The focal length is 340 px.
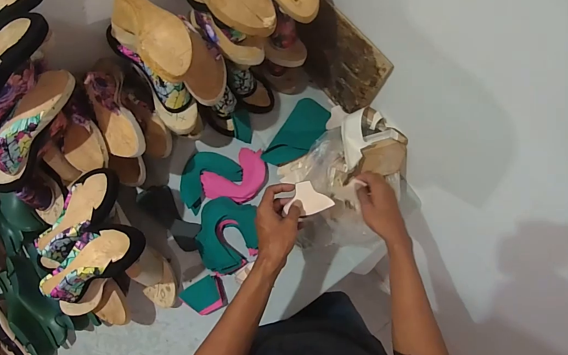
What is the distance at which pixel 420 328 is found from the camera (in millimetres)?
444

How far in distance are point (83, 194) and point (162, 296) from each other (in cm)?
27.6

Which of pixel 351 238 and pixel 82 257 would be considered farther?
pixel 351 238

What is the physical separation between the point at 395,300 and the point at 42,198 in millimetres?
675

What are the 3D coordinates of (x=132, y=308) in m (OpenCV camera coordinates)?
(-0.341, 0.300, 0.668)

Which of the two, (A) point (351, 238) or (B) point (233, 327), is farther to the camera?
(A) point (351, 238)

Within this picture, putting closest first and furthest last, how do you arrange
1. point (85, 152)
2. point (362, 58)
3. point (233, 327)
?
point (233, 327), point (85, 152), point (362, 58)

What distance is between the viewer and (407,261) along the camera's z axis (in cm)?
49.7

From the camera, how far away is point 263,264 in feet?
1.620

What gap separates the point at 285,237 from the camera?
0.512 metres

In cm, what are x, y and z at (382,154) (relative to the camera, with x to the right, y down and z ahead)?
(20.8, -4.8, 69.8)

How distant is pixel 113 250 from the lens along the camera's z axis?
0.481 m

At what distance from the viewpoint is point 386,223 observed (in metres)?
0.520

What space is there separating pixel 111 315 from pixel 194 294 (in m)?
0.185

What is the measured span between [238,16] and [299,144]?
0.348 meters

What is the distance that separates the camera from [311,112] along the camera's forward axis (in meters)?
0.811

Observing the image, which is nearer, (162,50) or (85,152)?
(162,50)

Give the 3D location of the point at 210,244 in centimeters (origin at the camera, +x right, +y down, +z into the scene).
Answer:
(-15.3, 14.1, 68.7)

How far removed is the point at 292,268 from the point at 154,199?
34.0 centimetres

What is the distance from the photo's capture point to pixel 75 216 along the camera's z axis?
0.493 m

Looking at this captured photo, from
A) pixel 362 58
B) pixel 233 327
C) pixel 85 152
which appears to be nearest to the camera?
pixel 233 327

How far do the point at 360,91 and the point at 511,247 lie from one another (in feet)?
1.517

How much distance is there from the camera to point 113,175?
0.532m
